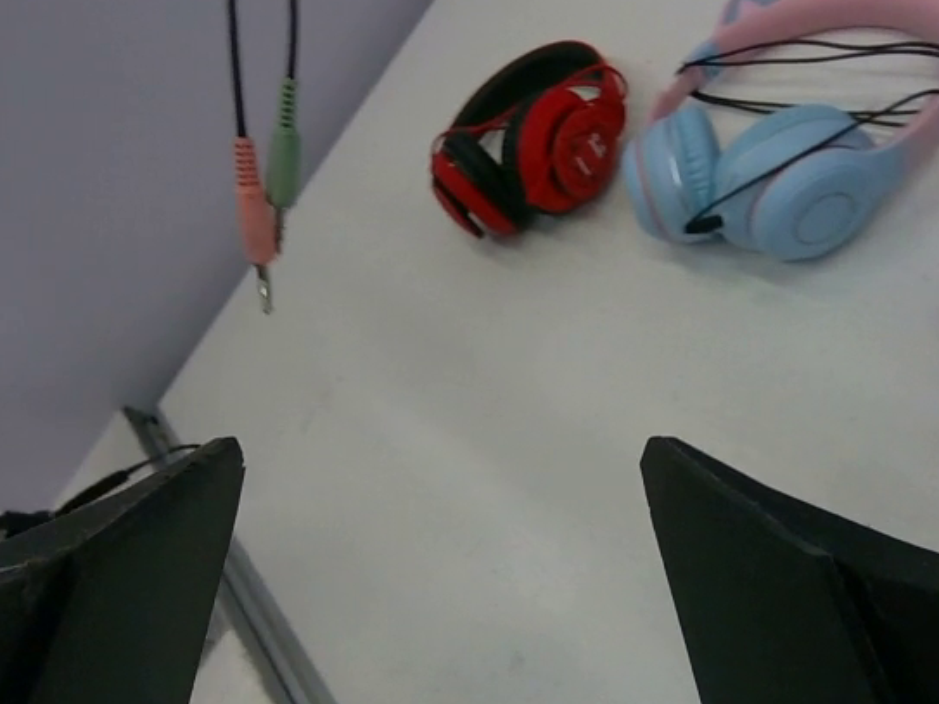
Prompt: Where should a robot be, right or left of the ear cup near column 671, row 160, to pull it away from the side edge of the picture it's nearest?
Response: left

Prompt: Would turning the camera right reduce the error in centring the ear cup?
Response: yes

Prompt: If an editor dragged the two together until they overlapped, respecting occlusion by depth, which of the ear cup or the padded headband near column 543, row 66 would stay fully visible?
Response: the ear cup

